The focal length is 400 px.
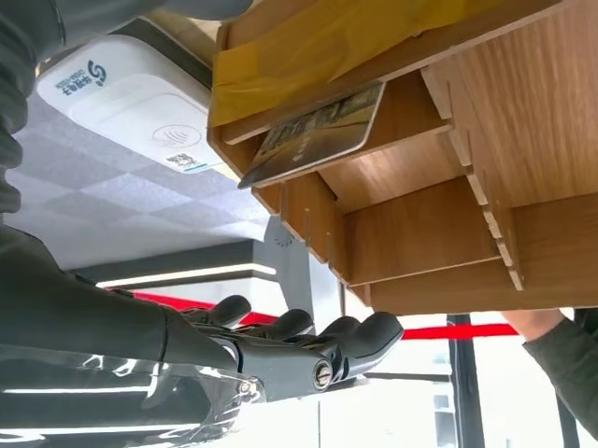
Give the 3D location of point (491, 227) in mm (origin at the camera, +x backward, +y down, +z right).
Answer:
(-188, 2, 90)

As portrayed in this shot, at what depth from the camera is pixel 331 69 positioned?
0.15 meters

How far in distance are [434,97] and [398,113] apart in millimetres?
19

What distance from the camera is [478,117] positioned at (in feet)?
0.63

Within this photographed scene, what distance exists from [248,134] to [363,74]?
0.183 feet

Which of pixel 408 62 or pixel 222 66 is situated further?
pixel 222 66

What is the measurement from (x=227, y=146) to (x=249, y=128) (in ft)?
0.05

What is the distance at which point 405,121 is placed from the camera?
0.16m

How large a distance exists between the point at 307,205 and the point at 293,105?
0.280 ft

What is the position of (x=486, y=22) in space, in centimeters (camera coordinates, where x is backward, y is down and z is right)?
(-11.9, -5.9, 5.5)

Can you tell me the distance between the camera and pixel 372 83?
140 mm

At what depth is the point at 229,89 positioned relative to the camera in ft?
0.58

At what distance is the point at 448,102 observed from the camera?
14.8 centimetres

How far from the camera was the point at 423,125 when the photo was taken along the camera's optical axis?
0.502 feet

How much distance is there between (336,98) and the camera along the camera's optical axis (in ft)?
0.49

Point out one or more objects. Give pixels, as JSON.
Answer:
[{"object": "card", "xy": [317, 133]}]
